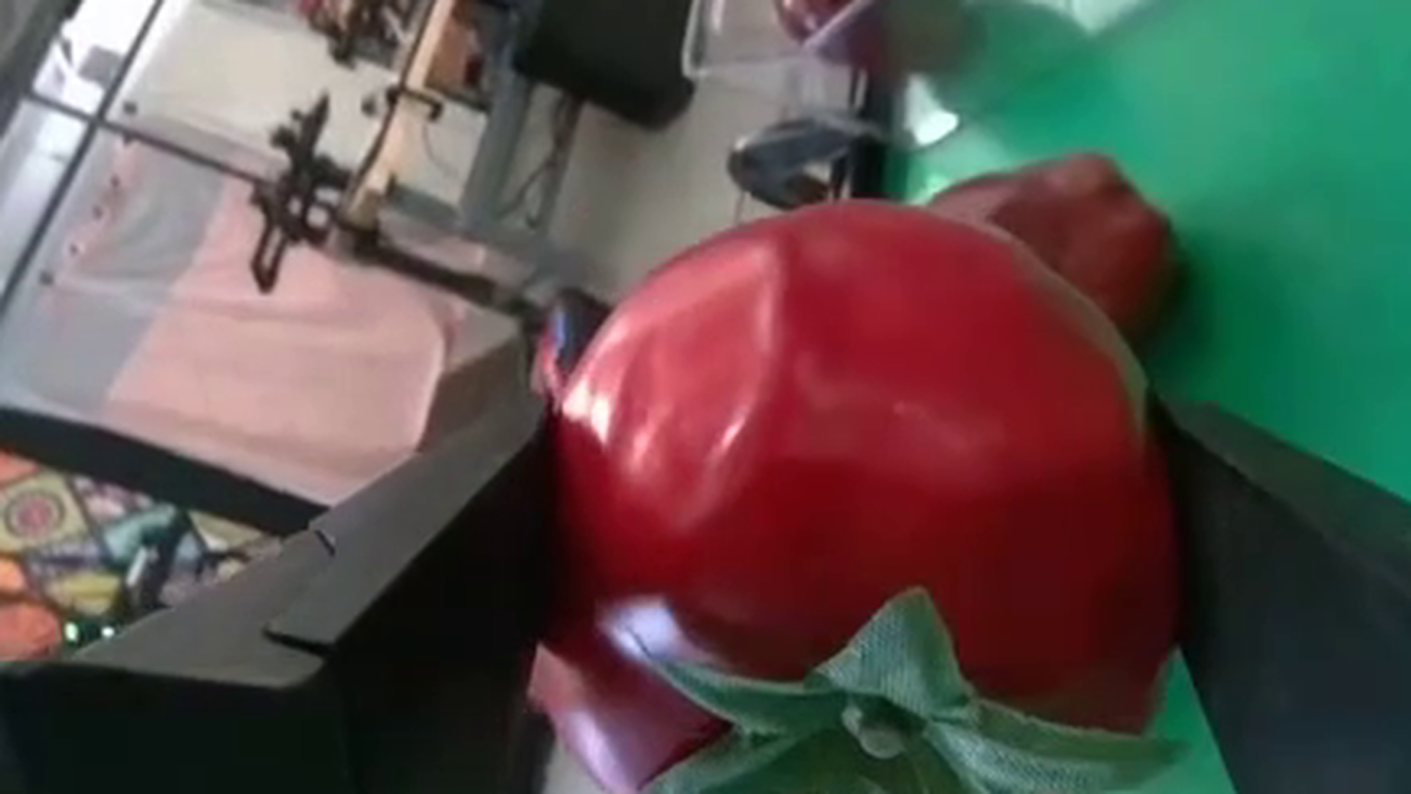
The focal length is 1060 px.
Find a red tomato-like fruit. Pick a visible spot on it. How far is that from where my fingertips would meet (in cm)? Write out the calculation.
Where the fingertips would meet: at (856, 452), depth ~ 11.0 cm
Red tomato-like fruit: at (856, 437), depth ~ 8.5 cm
Ahead = object depth - fingertip depth = 8.5 - 11.0 = -2.5 cm
Right of the fingertips ~ -0.2 cm
Down from the fingertips ~ -0.5 cm
Straight-line distance = sqrt(ahead**2 + right**2 + down**2) = sqrt((-2.5)**2 + (-0.2)**2 + (-0.5)**2) = 2.6 cm
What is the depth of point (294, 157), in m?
3.728
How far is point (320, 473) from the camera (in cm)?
378.0
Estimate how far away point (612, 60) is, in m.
3.579
